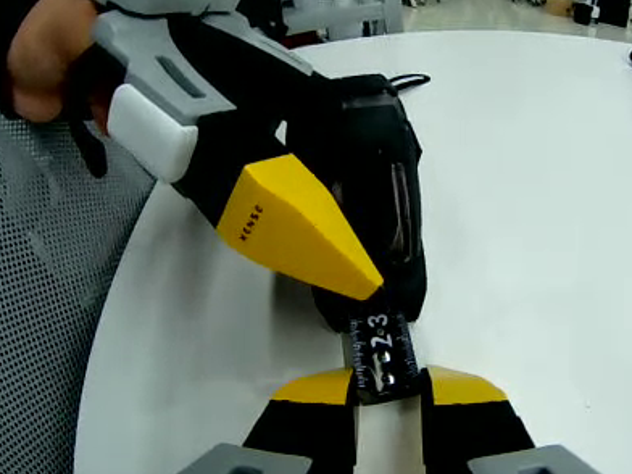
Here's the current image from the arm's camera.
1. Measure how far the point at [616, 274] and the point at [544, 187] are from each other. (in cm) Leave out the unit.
7.3
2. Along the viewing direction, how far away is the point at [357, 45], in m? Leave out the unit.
0.394
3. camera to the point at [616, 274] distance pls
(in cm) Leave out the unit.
12.3
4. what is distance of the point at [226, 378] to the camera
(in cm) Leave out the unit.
14.1
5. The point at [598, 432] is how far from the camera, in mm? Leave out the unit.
83
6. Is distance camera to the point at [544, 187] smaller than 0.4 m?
yep
